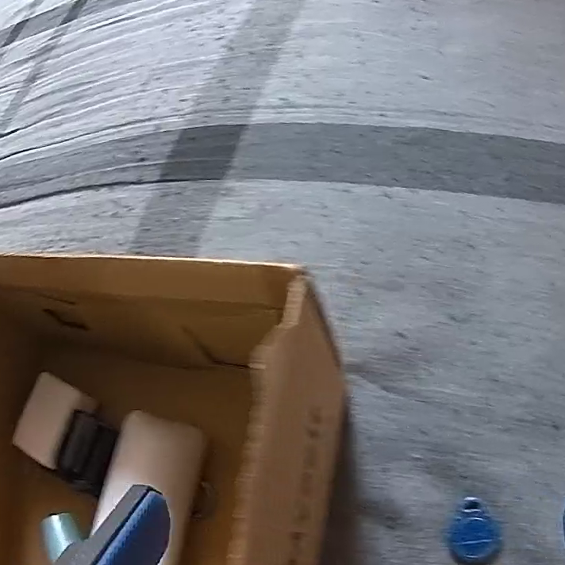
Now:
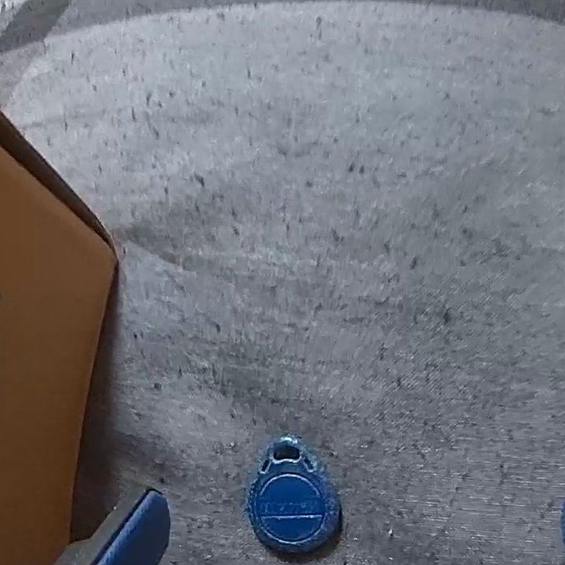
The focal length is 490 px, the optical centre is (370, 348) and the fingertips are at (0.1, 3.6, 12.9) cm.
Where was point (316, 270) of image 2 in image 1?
[483, 400]
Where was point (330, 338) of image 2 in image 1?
[493, 440]
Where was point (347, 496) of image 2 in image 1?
[505, 528]
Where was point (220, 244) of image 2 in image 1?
[421, 381]
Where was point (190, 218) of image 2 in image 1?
[398, 362]
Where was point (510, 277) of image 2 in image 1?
out of view
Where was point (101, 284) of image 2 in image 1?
[340, 403]
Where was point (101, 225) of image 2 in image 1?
[340, 365]
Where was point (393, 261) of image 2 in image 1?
[526, 395]
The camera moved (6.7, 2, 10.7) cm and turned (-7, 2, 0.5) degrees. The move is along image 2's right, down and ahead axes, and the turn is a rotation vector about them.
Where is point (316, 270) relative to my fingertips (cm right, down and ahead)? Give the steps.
Same point in image 1: (483, 400)
Lens distortion: small
Without the rotation = (483, 400) rotated by (7, -2, -0.5) degrees = (465, 339)
Parallax in x = 465 − 316 = 149 px
Pixels from centre = 465 − 370 = 95 px
Depth = (focal length × move right − pixels from centre × move ahead) ÷ parallax = (490 × 6.7 − 95 × 10.7) ÷ 149 = (3283 − 1016.5) ÷ 149 = 2266.5 ÷ 149 = 15.2 cm
Right of the camera = (x − centre x) × depth ÷ focal length = (316 − 370) × 15.2 ÷ 490 = -1.7 cm
Down from the camera = (y − centre y) × depth ÷ focal length = (270 − 348) × 15.2 ÷ 490 = -2.4 cm
From the fingertips = (right, down, depth) − fingertips = (-1.7, -2.4, 15.2) − (0.1, 3.6, 12.9) = (-1.8, -6.0, 2.3) cm
Would closing now pinch that exact spot? no
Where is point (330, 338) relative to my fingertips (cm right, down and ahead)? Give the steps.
Same point in image 1: (493, 440)
Lens distortion: small
Without the rotation = (493, 440) rotated by (7, -2, -0.5) degrees = (474, 378)
Parallax in x = 474 − 330 = 144 px
Pixels from centre = 474 − 370 = 104 px
Depth = (focal length × move right − pixels from centre × move ahead) ÷ parallax = (490 × 6.7 − 104 × 10.7) ÷ 144 = (3283 − 1112.8) ÷ 144 = 2170.2 ÷ 144 = 15.1 cm
Right of the camera = (x − centre x) × depth ÷ focal length = (330 − 370) × 15.1 ÷ 490 = -1.2 cm
Down from the camera = (y − centre y) × depth ÷ focal length = (338 − 348) × 15.1 ÷ 490 = -0.3 cm
From the fingertips = (right, down, depth) − fingertips = (-1.2, -0.3, 15.1) − (0.1, 3.6, 12.9) = (-1.3, -3.9, 2.2) cm
Would closing now pinch that exact spot? no
